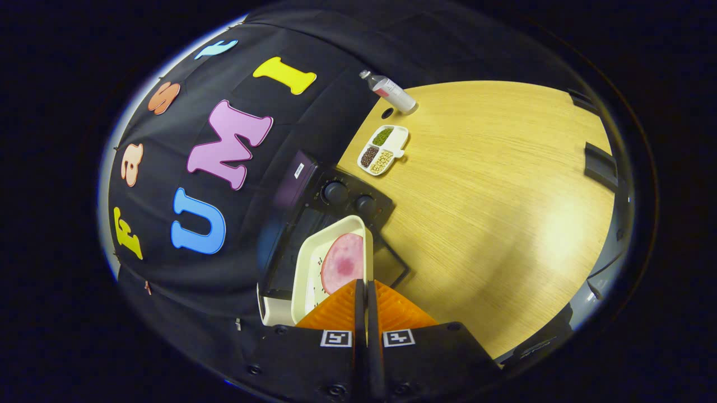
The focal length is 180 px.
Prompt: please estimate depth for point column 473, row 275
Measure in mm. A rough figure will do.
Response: 216 millimetres

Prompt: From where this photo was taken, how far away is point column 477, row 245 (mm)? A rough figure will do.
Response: 229 millimetres

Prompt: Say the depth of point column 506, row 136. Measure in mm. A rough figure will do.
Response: 222 millimetres

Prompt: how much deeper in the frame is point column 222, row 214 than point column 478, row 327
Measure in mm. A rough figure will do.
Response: 462 millimetres

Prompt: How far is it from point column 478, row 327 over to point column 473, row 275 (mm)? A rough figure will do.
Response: 98 millimetres

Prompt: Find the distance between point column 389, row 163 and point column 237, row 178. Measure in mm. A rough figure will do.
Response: 626 millimetres

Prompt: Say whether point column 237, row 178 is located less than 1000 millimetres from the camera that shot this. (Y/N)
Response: Y

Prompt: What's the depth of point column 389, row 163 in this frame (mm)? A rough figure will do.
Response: 419 millimetres

